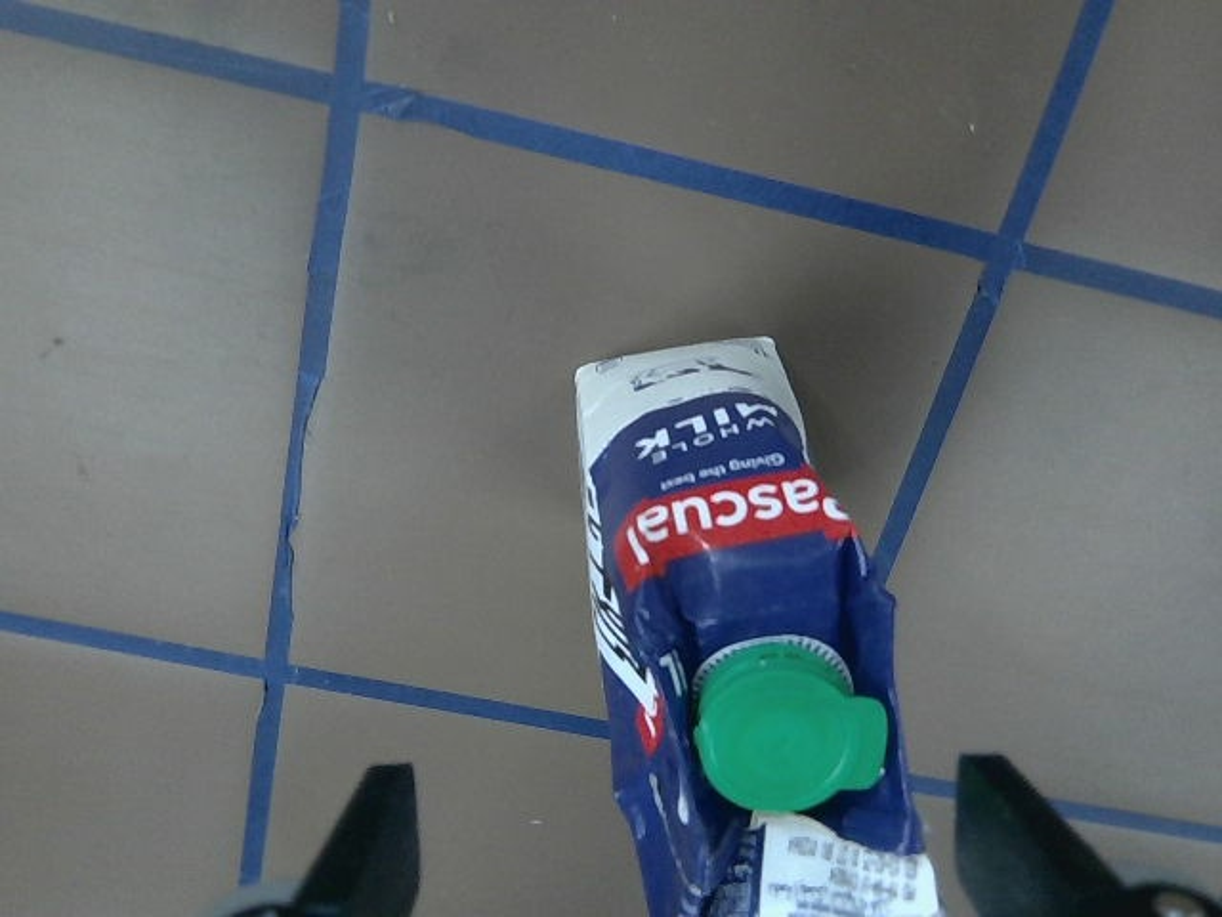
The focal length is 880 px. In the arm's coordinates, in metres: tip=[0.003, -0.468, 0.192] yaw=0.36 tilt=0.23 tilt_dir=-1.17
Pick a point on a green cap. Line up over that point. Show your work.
Green cap: at (787, 736)
Where the gripper would land: (679, 760)
Gap right in the picture ≈ 0.020 m
Gap up in the picture ≈ 0.005 m
Picture right, in the arm's axes = (cos(yaw), sin(yaw)) = (cos(0.36), sin(0.36)) = (0.936, 0.352)
Picture up, in the arm's axes = (-sin(yaw), cos(yaw)) = (-0.352, 0.936)
Move = gap right × picture right + gap up × picture up = 0.020 × (0.936, 0.352) + 0.005 × (-0.352, 0.936) = (0.017, 0.012) m
Goal = tip + move = (0.003, -0.468) + (0.017, 0.012) = (0.020, -0.456) m
Length of the move = √(0.017² + 0.012²) = 0.021 m
Lined up before moving (within 0.02 m)? 0.021 ≥ 0.02, so no
